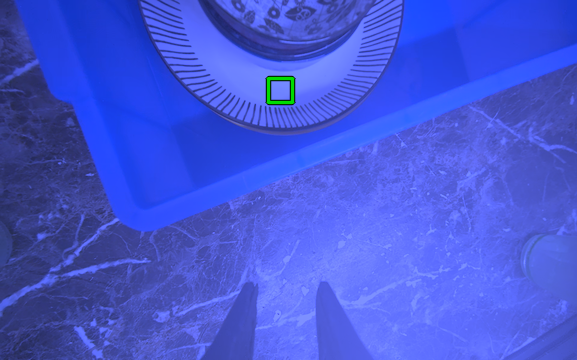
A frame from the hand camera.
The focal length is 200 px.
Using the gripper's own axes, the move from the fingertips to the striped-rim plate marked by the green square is 0 cm left, 7 cm up and 13 cm forward.
